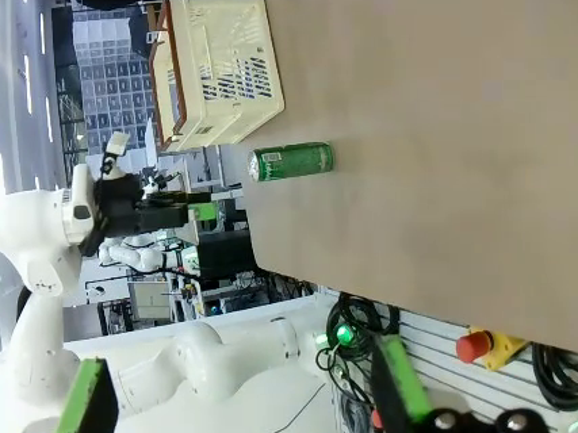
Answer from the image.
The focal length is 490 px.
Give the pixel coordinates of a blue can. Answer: Can't see any blue can
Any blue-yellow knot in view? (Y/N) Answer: N
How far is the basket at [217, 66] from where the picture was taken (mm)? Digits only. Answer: 919
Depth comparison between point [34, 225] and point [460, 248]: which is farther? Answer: point [34, 225]
